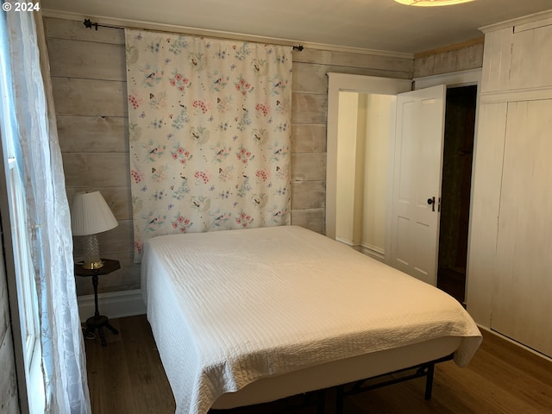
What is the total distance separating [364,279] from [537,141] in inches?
63.2

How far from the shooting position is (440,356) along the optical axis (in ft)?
6.95

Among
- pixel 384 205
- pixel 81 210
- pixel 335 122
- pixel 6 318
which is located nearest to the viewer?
pixel 6 318

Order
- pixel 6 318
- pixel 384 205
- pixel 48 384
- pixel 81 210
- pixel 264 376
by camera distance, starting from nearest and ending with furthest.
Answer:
1. pixel 6 318
2. pixel 48 384
3. pixel 264 376
4. pixel 81 210
5. pixel 384 205

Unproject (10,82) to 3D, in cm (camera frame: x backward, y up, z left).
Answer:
(-121, 36, 77)

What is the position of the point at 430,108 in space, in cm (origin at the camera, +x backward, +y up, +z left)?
(-375, 89, -139)

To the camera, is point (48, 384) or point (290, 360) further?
point (290, 360)

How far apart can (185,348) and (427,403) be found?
1.46m

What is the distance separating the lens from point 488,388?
99.0 inches

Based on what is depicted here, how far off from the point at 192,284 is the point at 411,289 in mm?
1182

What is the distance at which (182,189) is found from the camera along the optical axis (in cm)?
343

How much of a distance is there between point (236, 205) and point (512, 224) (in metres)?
2.16

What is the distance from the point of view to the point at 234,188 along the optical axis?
3623mm

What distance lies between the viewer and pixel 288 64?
3670mm

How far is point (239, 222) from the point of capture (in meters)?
3.70

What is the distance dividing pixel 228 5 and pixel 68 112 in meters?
1.41

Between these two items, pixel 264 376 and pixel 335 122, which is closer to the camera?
pixel 264 376

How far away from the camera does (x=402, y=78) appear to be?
166 inches

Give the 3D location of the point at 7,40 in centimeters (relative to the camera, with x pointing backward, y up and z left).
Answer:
(-120, 48, 77)

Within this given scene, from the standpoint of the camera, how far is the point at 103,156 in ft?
10.5

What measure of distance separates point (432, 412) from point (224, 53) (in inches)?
116

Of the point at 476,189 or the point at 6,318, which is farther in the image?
the point at 476,189

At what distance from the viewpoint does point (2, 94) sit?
3.93 ft
